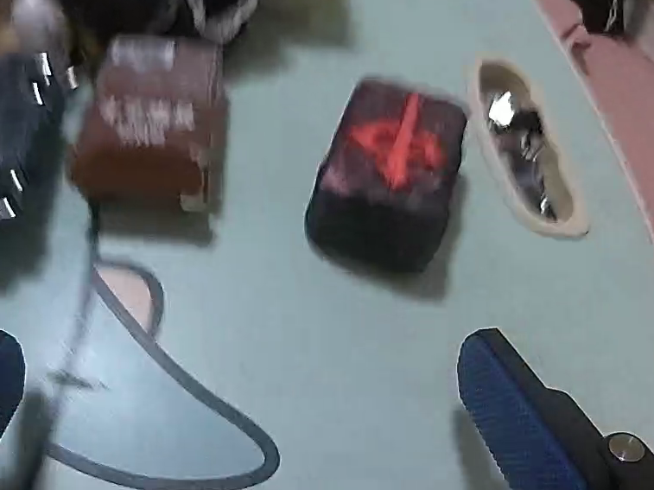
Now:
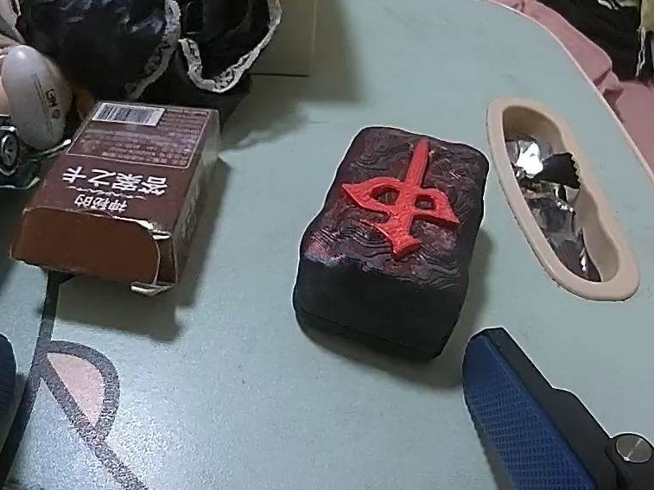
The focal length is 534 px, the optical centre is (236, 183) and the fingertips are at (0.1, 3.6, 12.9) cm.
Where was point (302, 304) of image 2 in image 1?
[316, 226]
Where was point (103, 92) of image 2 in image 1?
[112, 33]
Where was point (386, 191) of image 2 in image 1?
[385, 137]
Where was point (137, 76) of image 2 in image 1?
[145, 20]
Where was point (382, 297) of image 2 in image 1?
[381, 225]
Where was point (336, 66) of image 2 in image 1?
[330, 13]
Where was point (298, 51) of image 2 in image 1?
out of view
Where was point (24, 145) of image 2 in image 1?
[52, 84]
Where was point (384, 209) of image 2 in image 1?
[383, 152]
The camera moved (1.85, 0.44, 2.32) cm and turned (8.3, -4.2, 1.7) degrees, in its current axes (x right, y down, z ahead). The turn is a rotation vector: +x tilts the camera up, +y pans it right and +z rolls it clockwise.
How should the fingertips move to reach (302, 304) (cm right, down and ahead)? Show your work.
In image 1: (316, 226)
Lens distortion: small
With the camera's turn undone = (316, 226) rotated by (-8.3, 4.2, -1.7) degrees = (361, 303)
Disparity in x = 361 − 302 = 59 px
Pixels from centre = 361 − 236 = 125 px
Depth = (focal length × move right − pixels from centre × move ahead) ÷ disparity = (534 × 1.85 − 125 × 2.32) ÷ 59 = (987.9 − 290) ÷ 59 = 697.9 ÷ 59 = 11.8 cm
Right of the camera = (x − centre x) × depth ÷ focal length = (302 − 236) × 11.8 ÷ 534 = 1.5 cm
Down from the camera = (y − centre y) × depth ÷ focal length = (304 − 183) × 11.8 ÷ 534 = 2.7 cm
From the fingertips = (right, down, depth) − fingertips = (1.5, 2.7, 11.8) − (0.1, 3.6, 12.9) = (1.4, -0.9, -1.1) cm
Between the fingers? maybe
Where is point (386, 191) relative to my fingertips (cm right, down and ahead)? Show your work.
In image 1: (385, 137)
Lens distortion: small
With the camera's turn undone = (385, 137) rotated by (-8.3, 4.2, -1.7) degrees = (427, 209)
Disparity in x = 427 − 386 = 41 px
Pixels from centre = 427 − 236 = 191 px
Depth = (focal length × move right − pixels from centre × move ahead) ÷ disparity = (534 × 1.85 − 191 × 2.32) ÷ 41 = (987.9 − 443.12) ÷ 41 = 544.78 ÷ 41 = 13.3 cm
Right of the camera = (x − centre x) × depth ÷ focal length = (386 − 236) × 13.3 ÷ 534 = 3.7 cm
Down from the camera = (y − centre y) × depth ÷ focal length = (191 − 183) × 13.3 ÷ 534 = 0.2 cm
From the fingertips = (right, down, depth) − fingertips = (3.7, 0.2, 13.3) − (0.1, 3.6, 12.9) = (3.6, -3.4, 0.4) cm
Between the fingers? no
